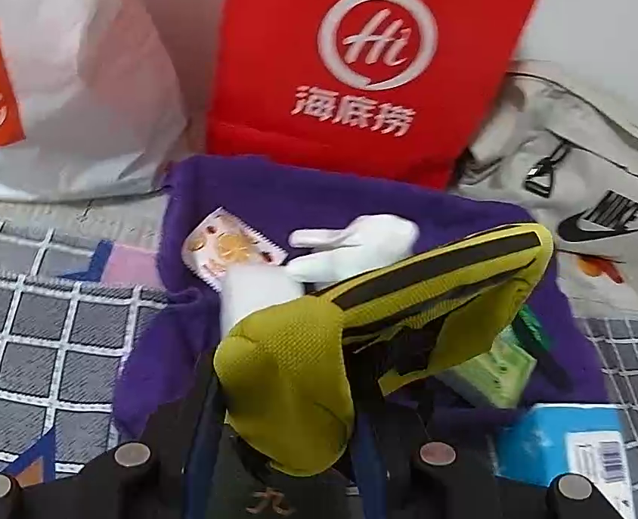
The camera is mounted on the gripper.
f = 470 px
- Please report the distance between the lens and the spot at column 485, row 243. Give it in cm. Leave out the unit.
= 11.9
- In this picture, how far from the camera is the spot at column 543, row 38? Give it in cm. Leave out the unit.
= 43.7
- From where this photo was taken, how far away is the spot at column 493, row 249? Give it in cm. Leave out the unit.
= 11.9
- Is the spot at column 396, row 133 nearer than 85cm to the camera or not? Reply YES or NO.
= YES
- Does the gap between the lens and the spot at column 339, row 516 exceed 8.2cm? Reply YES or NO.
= YES
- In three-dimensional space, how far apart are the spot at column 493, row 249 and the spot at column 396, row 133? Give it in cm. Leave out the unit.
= 27.7
